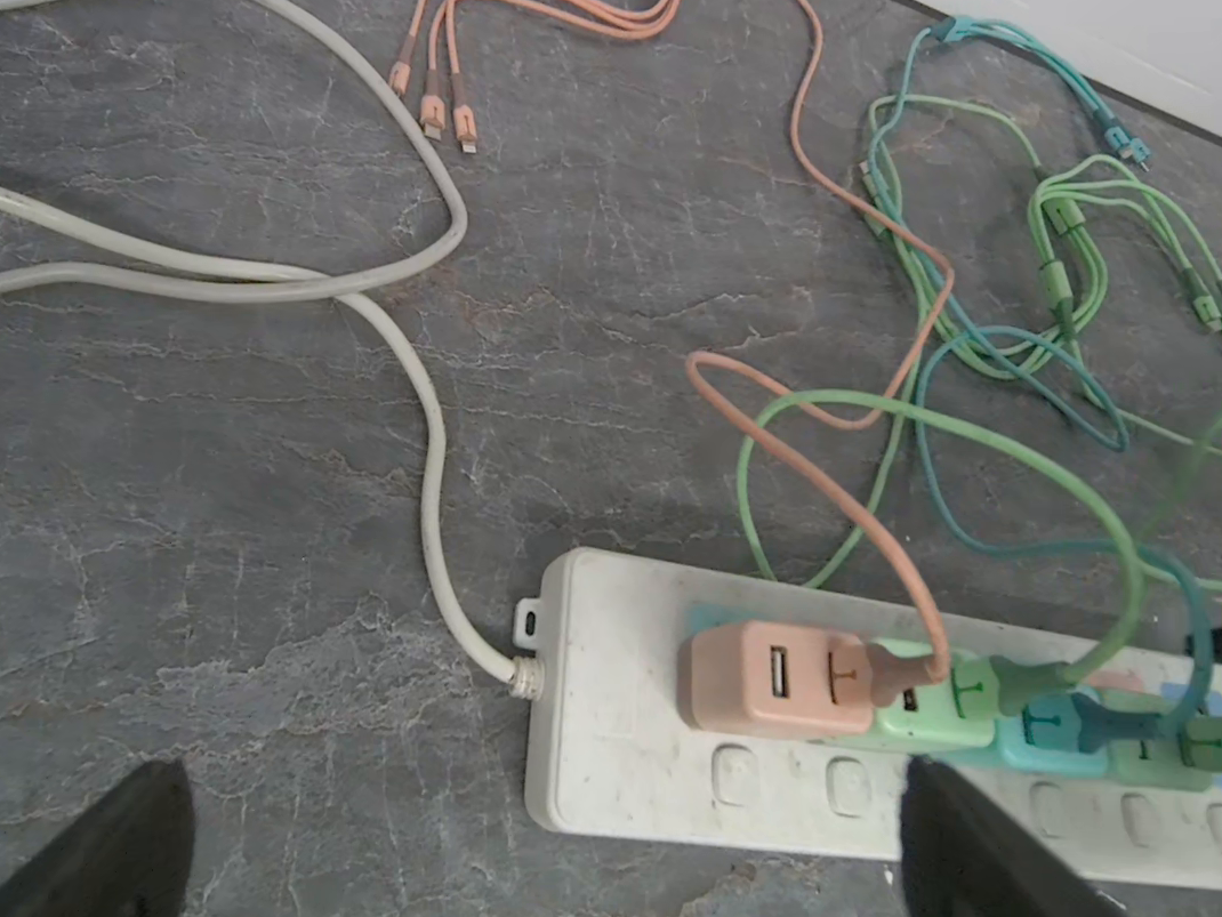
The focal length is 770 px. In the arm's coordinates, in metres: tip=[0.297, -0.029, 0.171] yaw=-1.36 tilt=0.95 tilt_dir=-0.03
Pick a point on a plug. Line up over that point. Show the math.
Plug: pixel (763, 676)
Spot straight below the gripper: (371, 772)
Gap right in the picture ≈ 0.098 m
Gap up in the picture ≈ 0.021 m
Picture right, in the arm's axes = (cos(yaw), sin(yaw)) = (cos(-1.36), sin(-1.36)) = (0.209, -0.978)
Picture up, in the arm's axes = (-sin(yaw), cos(yaw)) = (0.978, 0.209)
Move = gap right * picture right + gap up * picture up = 0.098 * (0.209, -0.978) + 0.021 * (0.978, 0.209) = (0.041, -0.091) m
Target = tip + move = (0.297, -0.029) + (0.041, -0.091) = (0.338, -0.120) m
Length of the move = sqrt(0.041^2 + (-0.091)^2) = 0.100 m
Lined up to begin with (within 0.02 m)? 0.100 >= 0.02, so no
